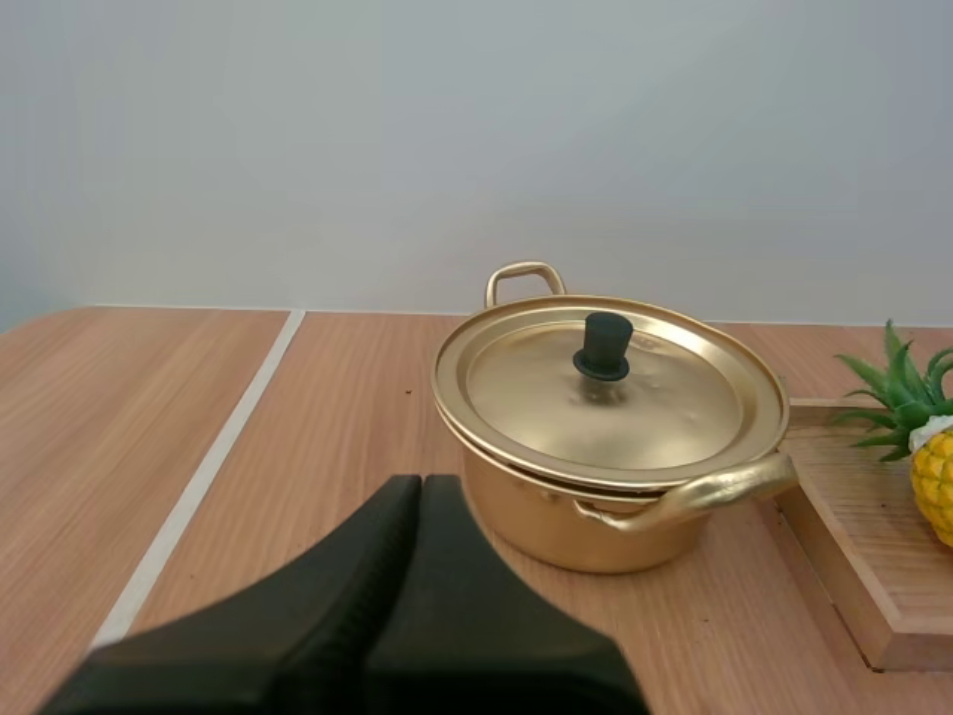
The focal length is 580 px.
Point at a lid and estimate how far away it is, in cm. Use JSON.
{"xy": [603, 393], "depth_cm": 26.8}
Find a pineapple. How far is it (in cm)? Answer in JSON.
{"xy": [918, 417], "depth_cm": 29.6}
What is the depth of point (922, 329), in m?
0.503
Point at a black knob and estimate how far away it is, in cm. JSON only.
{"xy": [600, 361], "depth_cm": 27.5}
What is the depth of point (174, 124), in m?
0.413
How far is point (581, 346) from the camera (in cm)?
30.7
